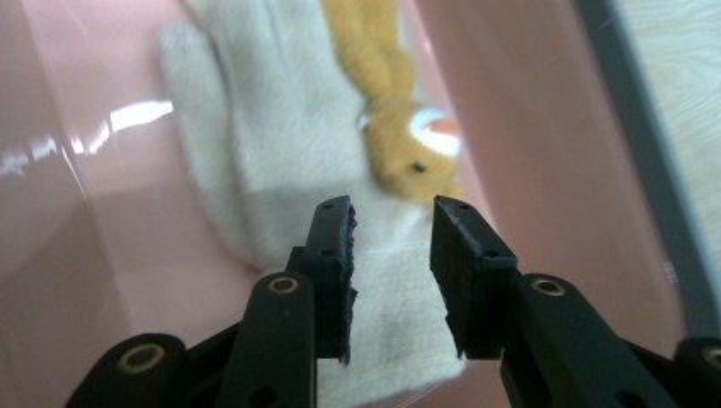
**Question:** how far past pixel (170, 198) is pixel (633, 22), depth-wise
I need it in centimeters.
**Answer:** 13.8

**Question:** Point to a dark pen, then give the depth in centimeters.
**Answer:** not in the image

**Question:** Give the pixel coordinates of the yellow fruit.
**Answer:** not in frame

**Question:** In three-dimensional space, how far apart are pixel (519, 162) and pixel (274, 172)? I need it in centimeters.
**Answer:** 11.8

